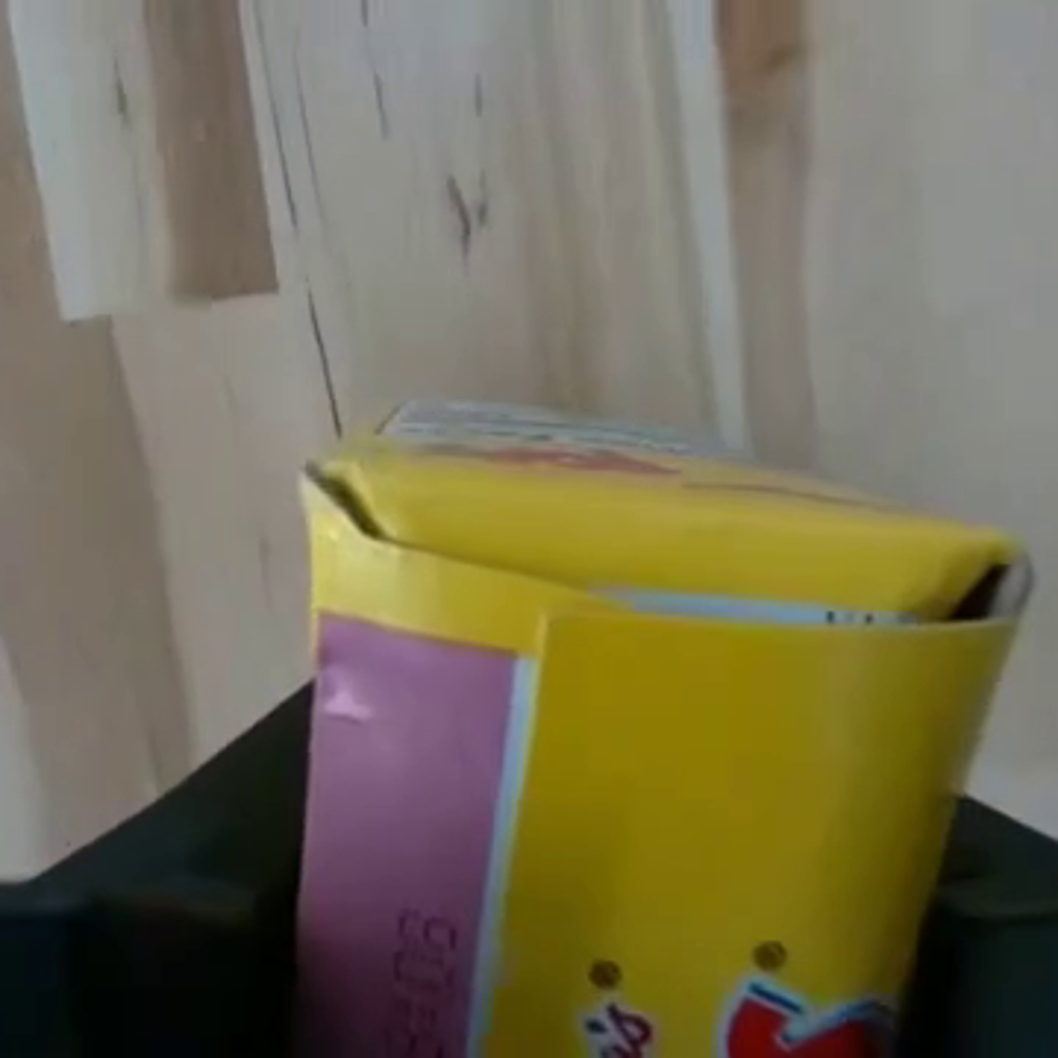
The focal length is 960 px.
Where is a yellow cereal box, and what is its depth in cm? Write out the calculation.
Position in the image: (650, 768)
Edges: (311, 730), (973, 741)
Apparent span = sqrt((973 - 311)^2 + (741 - 730)^2) = 662 px
Physical span: about 4.0 cm
Depth = focal length * physical span / apparent span = 960 * 4.0 / 662 = 5.8 cm
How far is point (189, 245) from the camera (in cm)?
18.6
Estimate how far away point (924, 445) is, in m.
0.188
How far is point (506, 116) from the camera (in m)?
0.180
